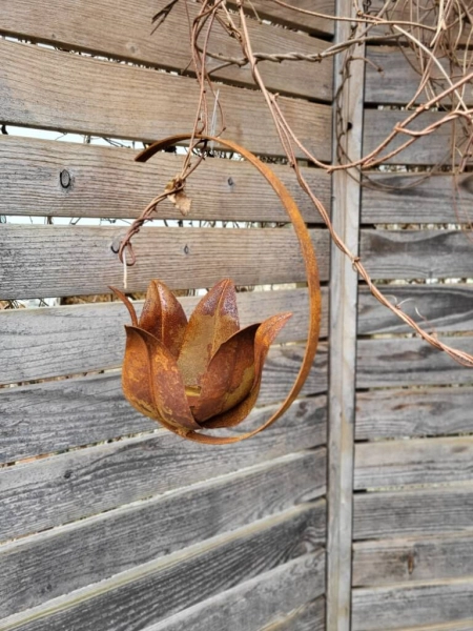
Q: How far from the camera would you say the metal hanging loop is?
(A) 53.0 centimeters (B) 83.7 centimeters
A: (B)
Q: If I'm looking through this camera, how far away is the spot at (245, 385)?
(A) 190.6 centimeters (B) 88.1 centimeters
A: (B)
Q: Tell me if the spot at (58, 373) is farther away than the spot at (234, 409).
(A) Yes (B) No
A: (A)
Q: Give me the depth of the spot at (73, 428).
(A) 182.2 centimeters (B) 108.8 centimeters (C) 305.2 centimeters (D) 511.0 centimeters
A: (B)
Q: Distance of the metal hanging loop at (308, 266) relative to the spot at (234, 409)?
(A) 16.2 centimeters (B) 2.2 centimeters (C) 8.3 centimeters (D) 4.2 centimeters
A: (A)
